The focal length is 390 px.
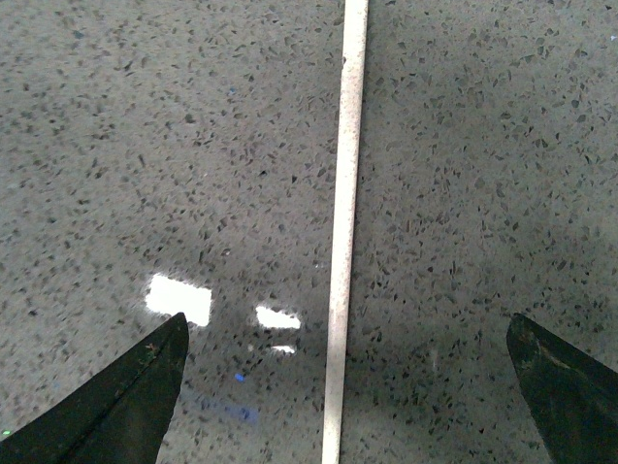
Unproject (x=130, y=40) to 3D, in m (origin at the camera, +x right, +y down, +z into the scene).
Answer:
(-0.061, -0.066, 0.132)

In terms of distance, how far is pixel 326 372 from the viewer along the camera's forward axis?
0.128m

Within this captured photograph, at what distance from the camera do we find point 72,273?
0.134m

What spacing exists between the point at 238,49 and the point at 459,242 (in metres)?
0.097

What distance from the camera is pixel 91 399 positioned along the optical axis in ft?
0.220

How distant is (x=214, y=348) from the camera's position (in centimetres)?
13.1

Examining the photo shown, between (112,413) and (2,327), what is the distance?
10.2cm

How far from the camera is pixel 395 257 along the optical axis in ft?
0.415

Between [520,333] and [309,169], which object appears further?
[309,169]

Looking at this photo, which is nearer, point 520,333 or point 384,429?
point 520,333

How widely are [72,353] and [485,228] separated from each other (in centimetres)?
14.7

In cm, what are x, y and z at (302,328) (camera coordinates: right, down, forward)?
(-0.2, 3.2, 12.9)

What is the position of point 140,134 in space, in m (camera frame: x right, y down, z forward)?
(-0.058, -0.033, 0.132)

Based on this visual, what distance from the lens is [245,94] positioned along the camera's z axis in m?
0.129

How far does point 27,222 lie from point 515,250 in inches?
6.55

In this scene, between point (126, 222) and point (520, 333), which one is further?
point (126, 222)

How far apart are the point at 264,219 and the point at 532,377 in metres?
0.087

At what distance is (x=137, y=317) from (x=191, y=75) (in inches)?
3.34

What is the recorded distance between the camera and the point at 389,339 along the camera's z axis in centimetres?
12.7

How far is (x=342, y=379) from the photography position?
0.410ft

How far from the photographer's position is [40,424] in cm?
6.2
